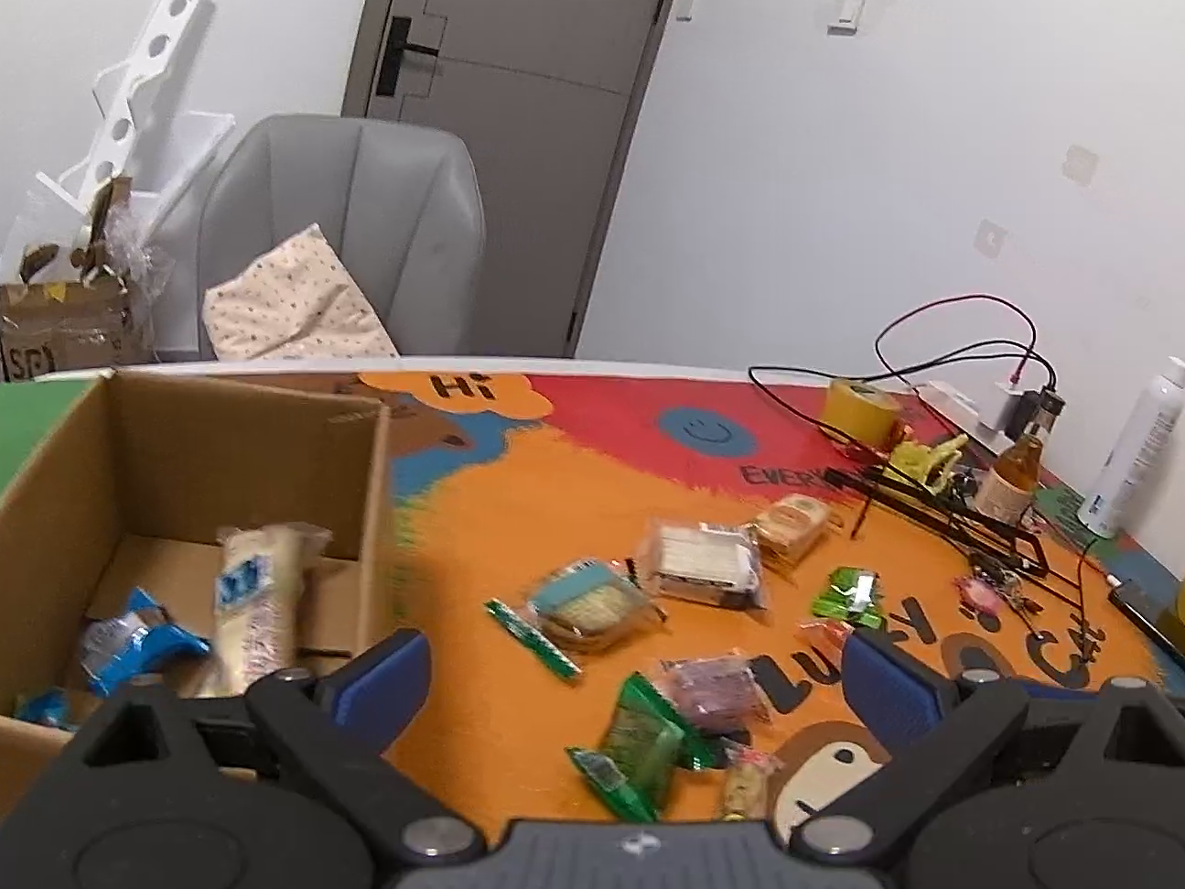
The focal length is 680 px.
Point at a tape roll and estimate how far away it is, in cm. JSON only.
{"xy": [856, 409], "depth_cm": 68.1}
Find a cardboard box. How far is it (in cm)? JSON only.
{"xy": [123, 495], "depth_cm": 29.2}
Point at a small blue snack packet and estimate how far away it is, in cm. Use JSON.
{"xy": [119, 648], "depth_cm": 22.0}
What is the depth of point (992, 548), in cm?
55.2
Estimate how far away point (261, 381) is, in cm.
50.2
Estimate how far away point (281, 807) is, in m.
0.058
